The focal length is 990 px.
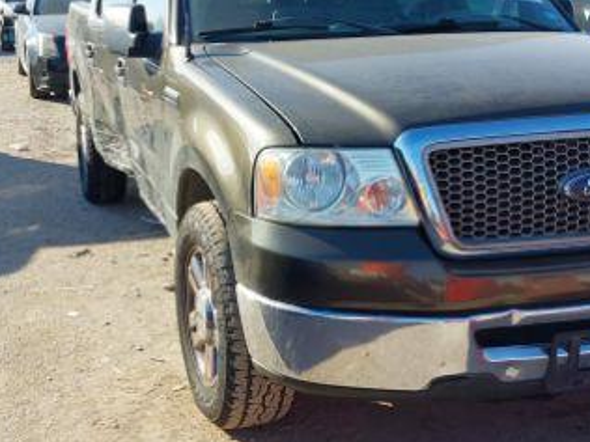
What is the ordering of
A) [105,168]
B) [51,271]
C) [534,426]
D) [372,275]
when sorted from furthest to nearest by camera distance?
[105,168], [51,271], [534,426], [372,275]

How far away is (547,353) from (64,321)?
286 cm

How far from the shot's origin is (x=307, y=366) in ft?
9.80

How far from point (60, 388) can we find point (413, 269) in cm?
199

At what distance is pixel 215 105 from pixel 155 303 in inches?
80.9

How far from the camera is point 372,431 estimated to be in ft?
12.5

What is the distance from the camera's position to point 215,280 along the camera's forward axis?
11.0 ft

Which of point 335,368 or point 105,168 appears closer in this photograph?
point 335,368

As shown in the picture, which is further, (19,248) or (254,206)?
(19,248)

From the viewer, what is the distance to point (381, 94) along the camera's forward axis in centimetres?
317

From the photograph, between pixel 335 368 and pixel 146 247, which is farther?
pixel 146 247

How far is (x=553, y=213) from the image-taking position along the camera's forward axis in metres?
3.02

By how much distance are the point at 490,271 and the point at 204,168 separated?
1.12 meters

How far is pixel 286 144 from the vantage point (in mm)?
3014

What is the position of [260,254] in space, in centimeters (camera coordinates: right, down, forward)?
(-11, 10, 301)

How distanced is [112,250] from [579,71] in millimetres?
3616

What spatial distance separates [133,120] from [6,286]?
135 cm

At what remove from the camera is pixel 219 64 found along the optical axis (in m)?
3.81

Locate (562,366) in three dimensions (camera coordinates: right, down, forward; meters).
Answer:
(0.79, 0.43, 2.92)

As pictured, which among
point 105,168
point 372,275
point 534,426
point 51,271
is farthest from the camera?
point 105,168

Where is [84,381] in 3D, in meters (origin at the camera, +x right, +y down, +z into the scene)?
(-0.92, 0.70, 4.29)

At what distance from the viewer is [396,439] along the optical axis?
373cm

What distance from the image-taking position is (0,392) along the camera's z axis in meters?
4.17
